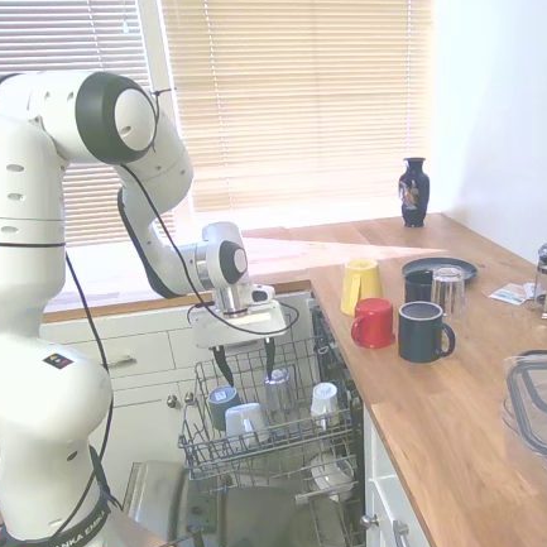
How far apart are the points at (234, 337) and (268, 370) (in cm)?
10.4
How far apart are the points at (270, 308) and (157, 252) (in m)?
0.26
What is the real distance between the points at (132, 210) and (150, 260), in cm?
13.0
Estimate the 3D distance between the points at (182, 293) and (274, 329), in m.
0.21
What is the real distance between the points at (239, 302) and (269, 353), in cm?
13.3
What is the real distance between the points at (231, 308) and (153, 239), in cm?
22.8
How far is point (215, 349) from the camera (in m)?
1.06
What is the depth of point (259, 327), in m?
1.05
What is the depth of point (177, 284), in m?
0.93
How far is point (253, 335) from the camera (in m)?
1.05
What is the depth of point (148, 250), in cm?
87.6
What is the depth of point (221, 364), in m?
1.07
